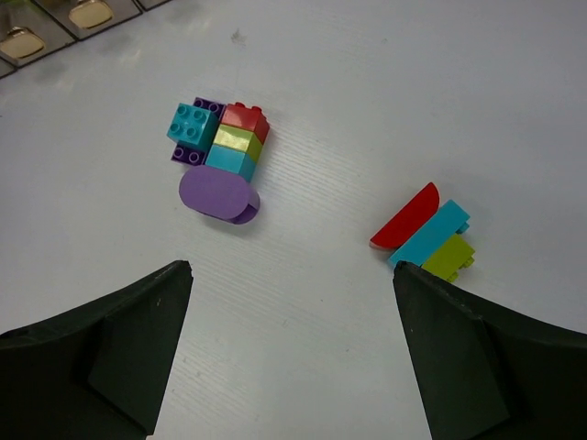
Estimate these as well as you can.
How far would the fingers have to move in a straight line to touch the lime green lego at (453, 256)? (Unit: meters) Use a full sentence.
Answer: From the fingertips, the distance to the lime green lego at (453, 256) comes to 0.154m.
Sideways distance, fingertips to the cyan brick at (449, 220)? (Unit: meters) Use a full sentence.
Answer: Laterally, the cyan brick at (449, 220) lies away from the gripper tips by 0.113m right.
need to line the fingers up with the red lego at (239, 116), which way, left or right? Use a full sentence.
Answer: In the photo, the red lego at (239, 116) is found to the left of the gripper.
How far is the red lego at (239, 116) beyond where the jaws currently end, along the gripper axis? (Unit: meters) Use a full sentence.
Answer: Measured along the approach axis, the fingertips are short of the red lego at (239, 116) by 0.180m.
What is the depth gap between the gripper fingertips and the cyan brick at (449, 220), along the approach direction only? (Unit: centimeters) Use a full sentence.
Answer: The gripper's remaining advance to be level with the cyan brick at (449, 220) is 8.6cm.
